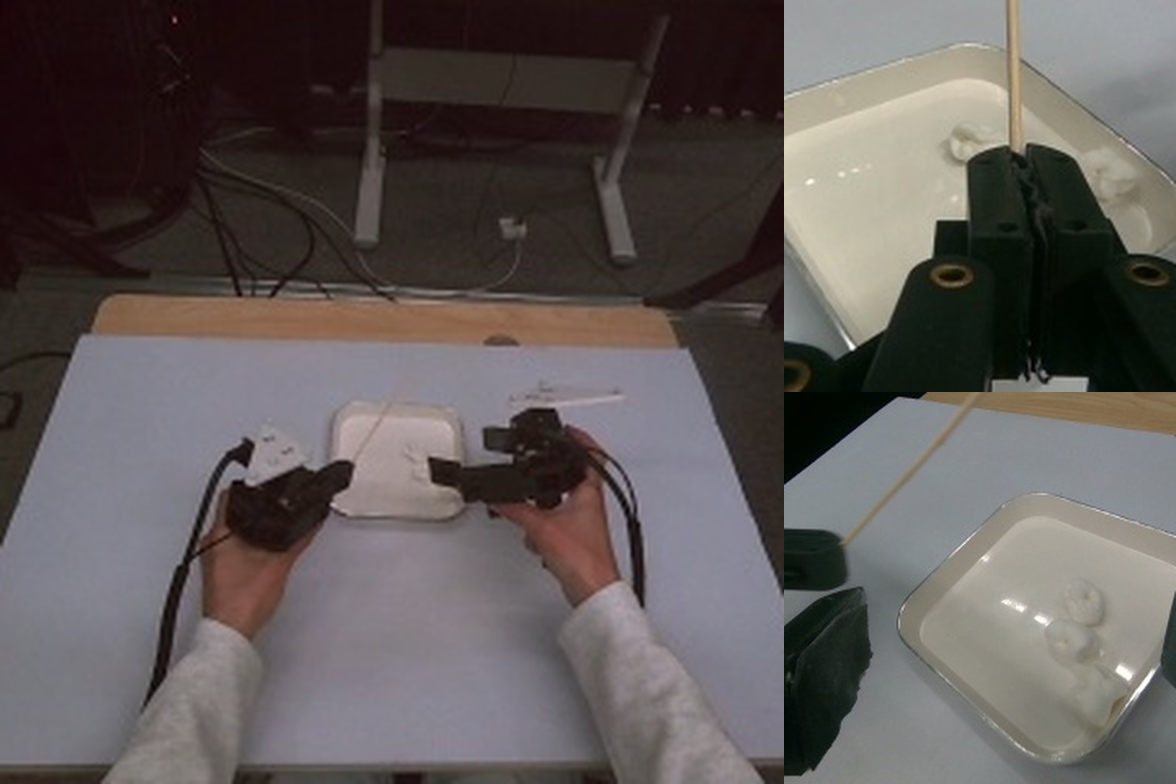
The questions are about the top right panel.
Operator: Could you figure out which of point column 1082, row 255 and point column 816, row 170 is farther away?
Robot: point column 816, row 170
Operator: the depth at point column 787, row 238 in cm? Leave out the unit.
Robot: 18.1
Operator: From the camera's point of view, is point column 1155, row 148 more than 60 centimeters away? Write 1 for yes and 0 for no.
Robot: 0
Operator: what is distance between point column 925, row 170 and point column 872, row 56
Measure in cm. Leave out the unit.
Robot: 9.4
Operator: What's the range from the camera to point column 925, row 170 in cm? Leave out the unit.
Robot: 23.6
